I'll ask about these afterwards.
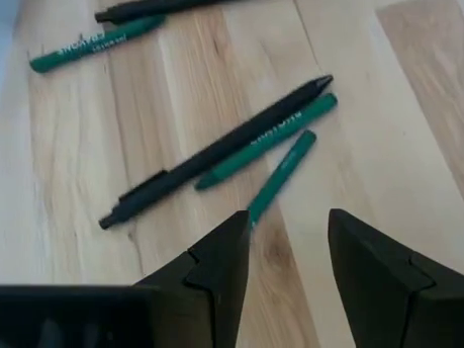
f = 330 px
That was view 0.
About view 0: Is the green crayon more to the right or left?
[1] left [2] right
[2] right
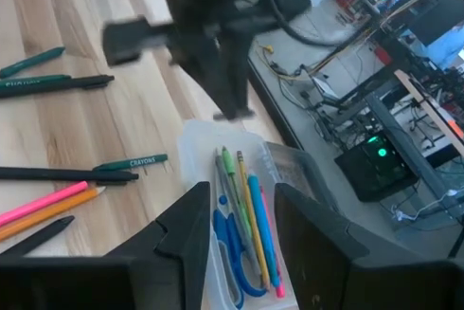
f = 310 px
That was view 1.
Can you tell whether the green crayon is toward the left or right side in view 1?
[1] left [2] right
[1] left
